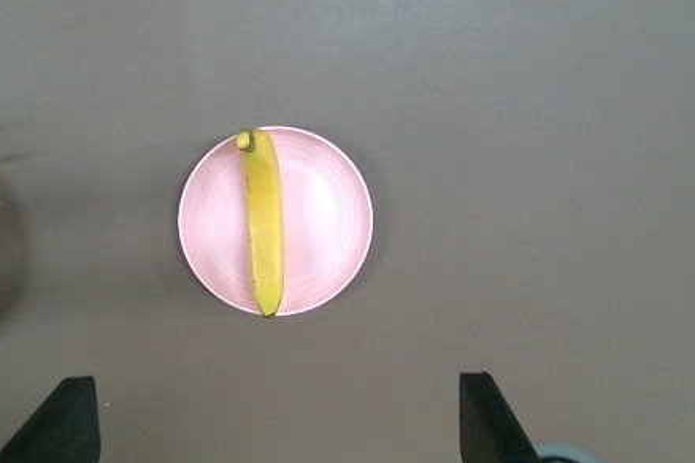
(1) With respect to the gripper, is the banana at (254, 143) located on the left or on the right?
Solution: left
(2) Moving forward 0.9 meters along where it's aimed, does the hand stay short of the banana?
Solution: no
(3) Relative to the claw's center line in the wrist camera, how far up or down is the banana, in m?
Solution: 0.031 meters up
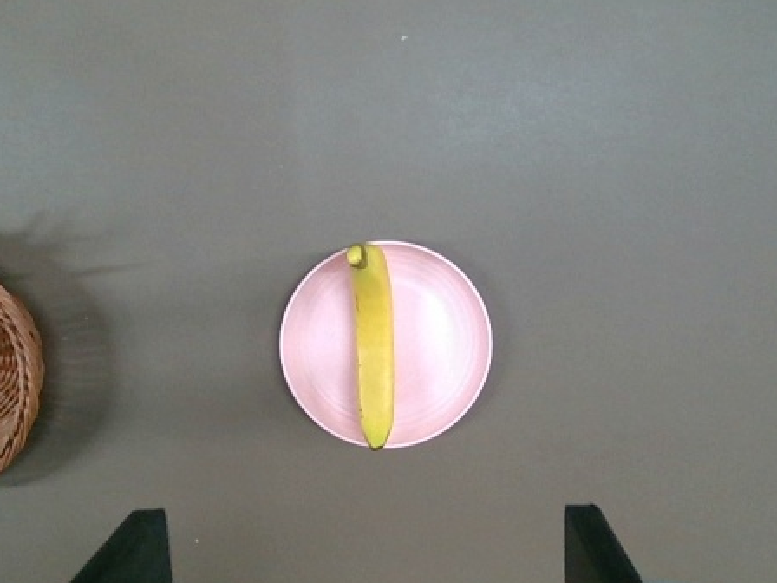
(4) With respect to the gripper, is the banana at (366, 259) located on the left or on the right?
Solution: left
(5) Moving forward 0.7 meters along where it's aimed, does the hand stay short of the banana?
Solution: no
(6) Relative to the claw's center line in the wrist camera, how far up or down is the banana, in m?
Solution: 0.026 meters up
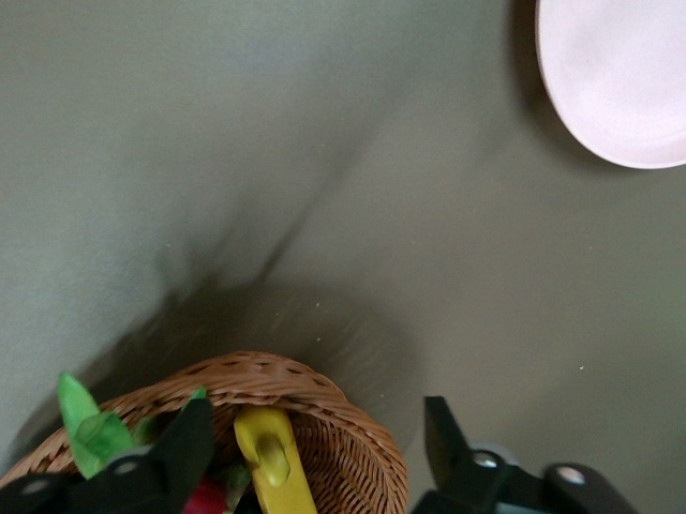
(7) With respect to the gripper, is the matte pink plate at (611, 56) located on the left or on the right?
Solution: right
(8) Moving forward 0.04 meters along where it's aimed, does the hand stay short of the matte pink plate?
Solution: yes
(9) Relative to the claw's center line in the wrist camera, how far up or down is the matte pink plate, in m?
Solution: 0.169 meters up
